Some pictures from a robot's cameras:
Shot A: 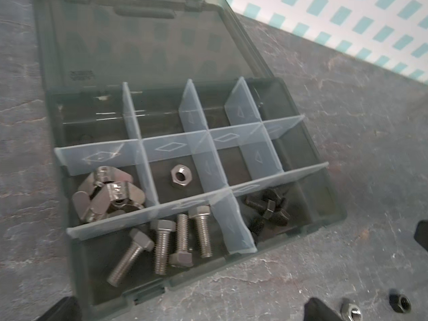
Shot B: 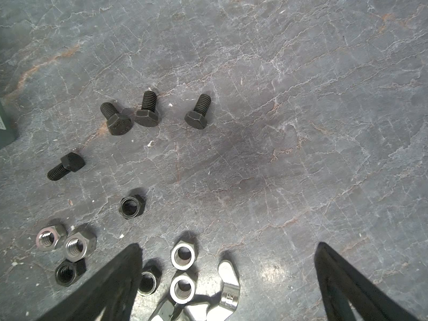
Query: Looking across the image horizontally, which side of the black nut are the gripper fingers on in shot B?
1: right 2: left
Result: 1
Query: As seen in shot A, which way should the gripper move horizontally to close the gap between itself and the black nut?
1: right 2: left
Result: 1
